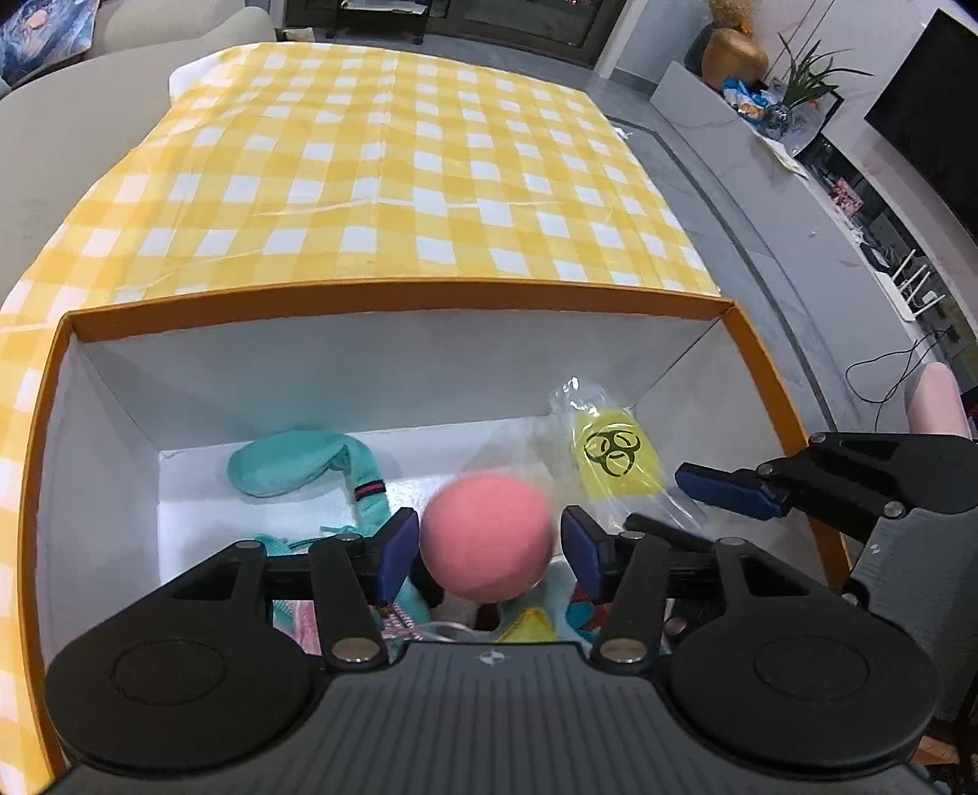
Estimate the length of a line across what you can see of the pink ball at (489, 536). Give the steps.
True size ≈ 4.5 cm
Edge pixels: (489, 469), (489, 605)
Apparent size = 605 − 469 = 136 px
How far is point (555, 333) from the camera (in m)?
0.194
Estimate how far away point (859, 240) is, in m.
1.136
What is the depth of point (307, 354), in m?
0.164
